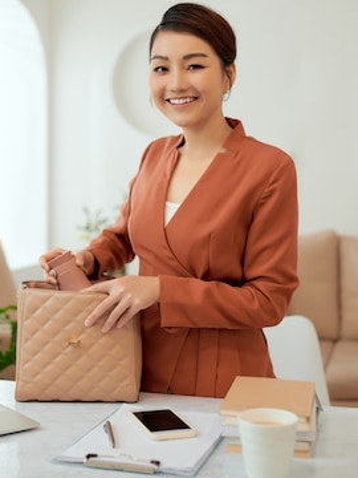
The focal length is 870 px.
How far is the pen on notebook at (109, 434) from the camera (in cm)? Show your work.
Opposite edges: (106, 420), (113, 448)
True size parallel to the image plane: about 4.3 cm
Apparent size = sqrt((113 - 106)^2 + (448 - 420)^2) = 29 px
Depth = focal length * true size / apparent size = 870 * 4.3 / 29 = 129.0 cm
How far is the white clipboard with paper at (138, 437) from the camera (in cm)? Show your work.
Opposite edges: (57, 459), (219, 418)
True size parallel to the image plane: about 24.1 cm
Apparent size = sqrt((219 - 57)^2 + (459 - 418)^2) = 167 px
Depth = focal length * true size / apparent size = 870 * 24.1 / 167 = 125.6 cm
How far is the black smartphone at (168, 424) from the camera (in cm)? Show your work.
Opposite edges: (132, 412), (197, 433)
True size parallel to the image plane: about 10.5 cm
Apparent size = sqrt((197 - 132)^2 + (433 - 412)^2) = 68 px
Depth = focal length * true size / apparent size = 870 * 10.5 / 68 = 134.3 cm
